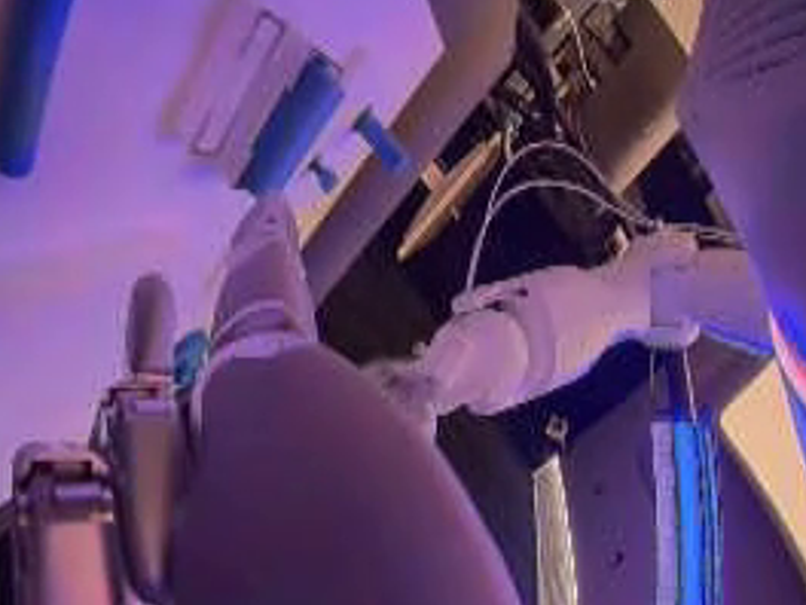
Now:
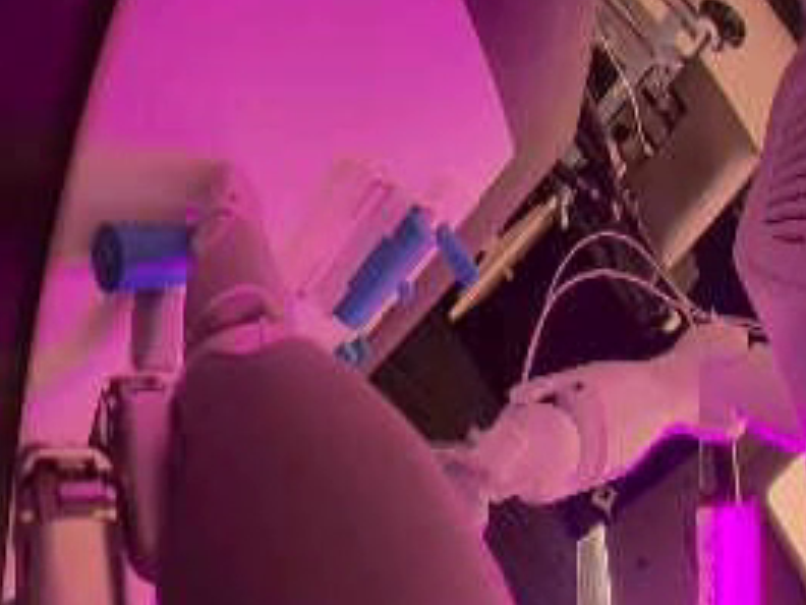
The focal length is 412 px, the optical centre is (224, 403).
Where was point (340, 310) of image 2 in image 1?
[245, 177]
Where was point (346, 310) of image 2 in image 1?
[251, 177]
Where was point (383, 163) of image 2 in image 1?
[278, 8]
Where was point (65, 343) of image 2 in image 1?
out of view
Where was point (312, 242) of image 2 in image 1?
[202, 91]
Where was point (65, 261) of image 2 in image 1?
out of view
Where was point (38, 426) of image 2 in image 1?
out of view
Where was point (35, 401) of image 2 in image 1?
out of view
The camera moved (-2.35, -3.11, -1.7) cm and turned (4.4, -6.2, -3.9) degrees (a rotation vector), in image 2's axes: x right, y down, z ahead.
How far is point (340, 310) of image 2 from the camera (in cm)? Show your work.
In image 1: (245, 177)
Lens distortion: too large to triangulate
Depth ≈ 20.8 cm
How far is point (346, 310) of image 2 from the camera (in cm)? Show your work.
In image 1: (251, 177)
Lens distortion: too large to triangulate
Depth ≈ 20.6 cm
